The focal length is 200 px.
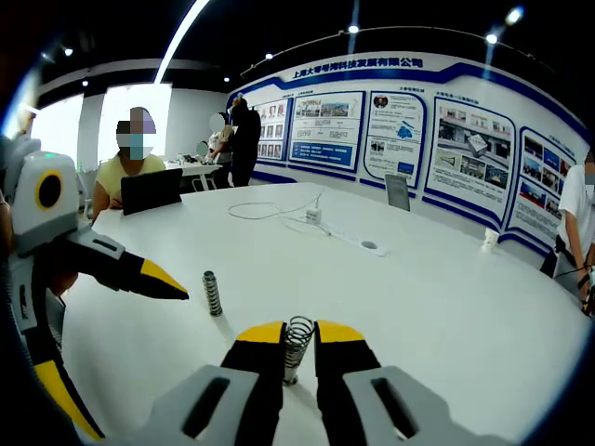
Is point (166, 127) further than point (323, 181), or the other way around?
point (166, 127)

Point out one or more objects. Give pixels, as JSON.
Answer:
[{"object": "spring", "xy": [297, 337]}]

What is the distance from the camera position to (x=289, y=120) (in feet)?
8.945

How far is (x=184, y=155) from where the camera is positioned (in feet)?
8.902

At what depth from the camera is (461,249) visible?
0.494 m

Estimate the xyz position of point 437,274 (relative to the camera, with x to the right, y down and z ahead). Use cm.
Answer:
(29.1, 9.6, 33.5)

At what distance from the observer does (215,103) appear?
3.701 meters

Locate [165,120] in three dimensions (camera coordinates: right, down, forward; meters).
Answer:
(-3.003, -2.436, 3.057)

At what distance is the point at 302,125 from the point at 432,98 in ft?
6.068

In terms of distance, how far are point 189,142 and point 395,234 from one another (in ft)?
15.512

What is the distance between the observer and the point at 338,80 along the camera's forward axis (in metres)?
1.997

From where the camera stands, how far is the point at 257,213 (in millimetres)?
566

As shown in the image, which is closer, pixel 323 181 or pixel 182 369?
pixel 182 369

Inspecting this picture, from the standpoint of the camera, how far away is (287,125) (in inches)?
109.30

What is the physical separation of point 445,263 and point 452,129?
182.2cm

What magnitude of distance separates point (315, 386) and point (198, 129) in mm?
4989

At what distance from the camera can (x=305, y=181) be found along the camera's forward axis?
2.819m

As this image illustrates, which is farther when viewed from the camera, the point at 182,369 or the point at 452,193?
the point at 452,193
